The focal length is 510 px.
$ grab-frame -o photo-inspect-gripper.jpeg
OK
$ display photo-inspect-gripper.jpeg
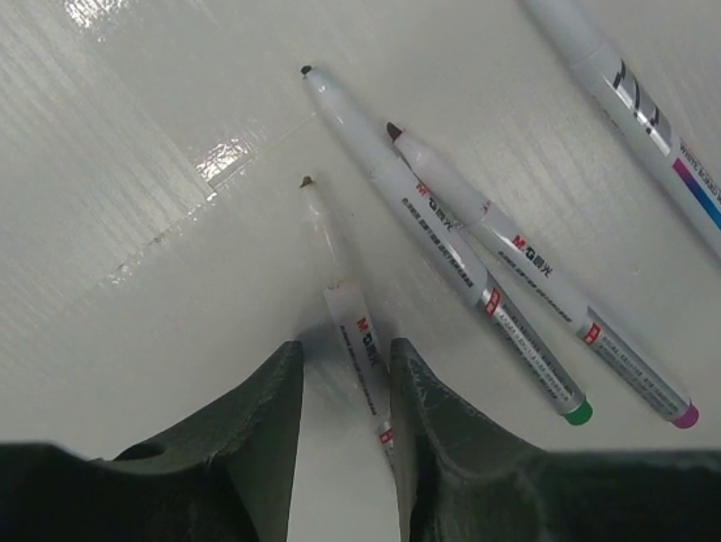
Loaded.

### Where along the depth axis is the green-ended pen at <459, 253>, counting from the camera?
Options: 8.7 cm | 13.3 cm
13.3 cm

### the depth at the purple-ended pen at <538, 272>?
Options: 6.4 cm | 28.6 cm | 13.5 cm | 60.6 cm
13.5 cm

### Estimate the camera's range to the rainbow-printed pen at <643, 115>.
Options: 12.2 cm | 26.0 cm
12.2 cm

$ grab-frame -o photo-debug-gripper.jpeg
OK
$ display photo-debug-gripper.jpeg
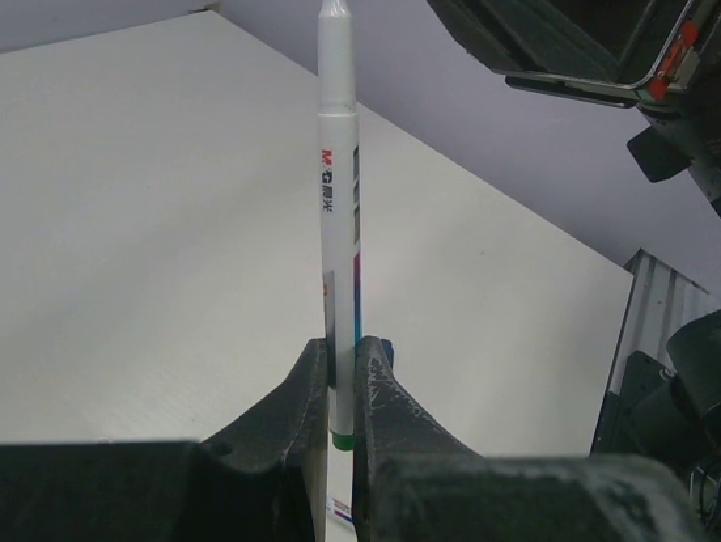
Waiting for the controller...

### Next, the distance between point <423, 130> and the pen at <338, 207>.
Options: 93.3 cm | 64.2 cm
64.2 cm

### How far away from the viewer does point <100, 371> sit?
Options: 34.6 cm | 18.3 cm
34.6 cm

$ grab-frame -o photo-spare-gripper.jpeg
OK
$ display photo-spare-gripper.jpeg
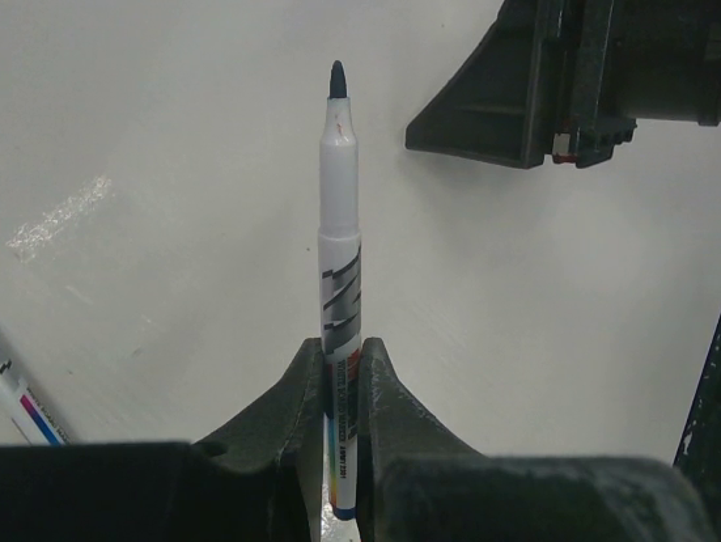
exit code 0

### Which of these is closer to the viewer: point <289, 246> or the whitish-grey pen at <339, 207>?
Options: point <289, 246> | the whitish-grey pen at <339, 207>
the whitish-grey pen at <339, 207>

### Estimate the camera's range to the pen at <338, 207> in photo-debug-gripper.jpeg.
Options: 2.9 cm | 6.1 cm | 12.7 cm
12.7 cm

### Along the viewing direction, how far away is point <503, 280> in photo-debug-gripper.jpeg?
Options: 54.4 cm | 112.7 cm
54.4 cm

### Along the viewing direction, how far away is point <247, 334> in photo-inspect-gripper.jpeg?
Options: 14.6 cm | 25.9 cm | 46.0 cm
14.6 cm

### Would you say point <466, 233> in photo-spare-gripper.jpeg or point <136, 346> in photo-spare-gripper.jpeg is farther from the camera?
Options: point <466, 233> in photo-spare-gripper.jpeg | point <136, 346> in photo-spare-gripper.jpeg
point <466, 233> in photo-spare-gripper.jpeg

